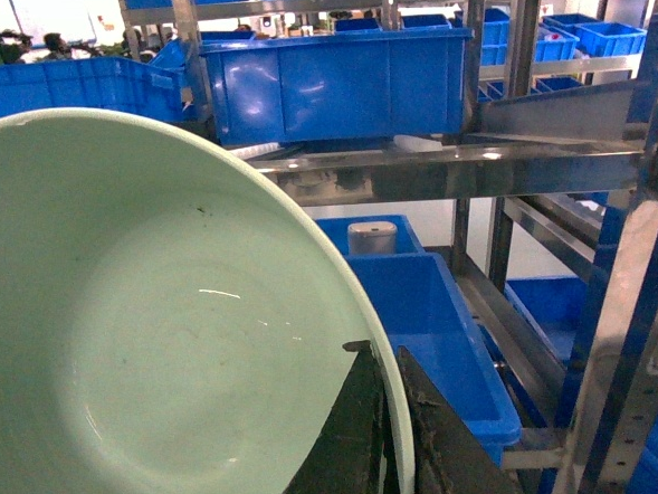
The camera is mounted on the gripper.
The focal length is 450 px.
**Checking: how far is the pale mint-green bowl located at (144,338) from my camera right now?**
Maybe 12.2 cm.

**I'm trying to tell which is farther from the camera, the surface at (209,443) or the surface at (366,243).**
The surface at (366,243) is further.

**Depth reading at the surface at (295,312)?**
The camera is 10.9 cm from the surface at (295,312).

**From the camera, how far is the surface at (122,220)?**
That's 11.2 cm.

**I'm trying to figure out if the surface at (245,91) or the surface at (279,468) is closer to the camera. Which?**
The surface at (279,468) sits closer.

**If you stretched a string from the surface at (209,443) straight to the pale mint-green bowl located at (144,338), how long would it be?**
I get 3.3 cm.

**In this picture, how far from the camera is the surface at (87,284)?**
I'd estimate 12.1 cm.

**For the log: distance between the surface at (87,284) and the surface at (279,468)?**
About 6.9 cm, straight-line.

